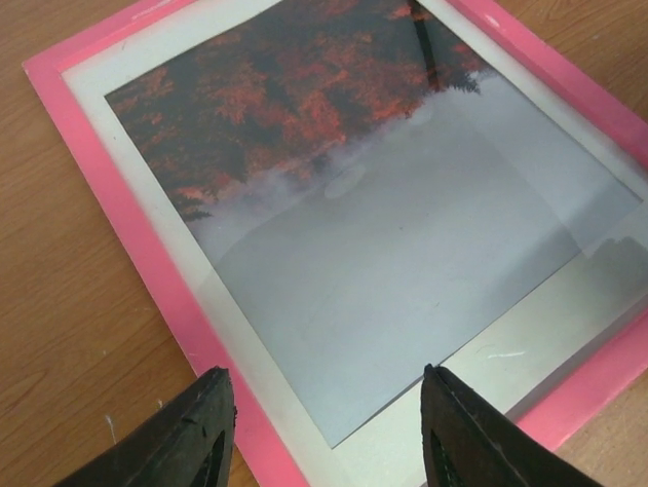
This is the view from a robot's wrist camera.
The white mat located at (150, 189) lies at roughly 11 inches from the camera.
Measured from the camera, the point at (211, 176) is 11 inches away.
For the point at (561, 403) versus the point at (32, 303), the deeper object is the point at (32, 303).
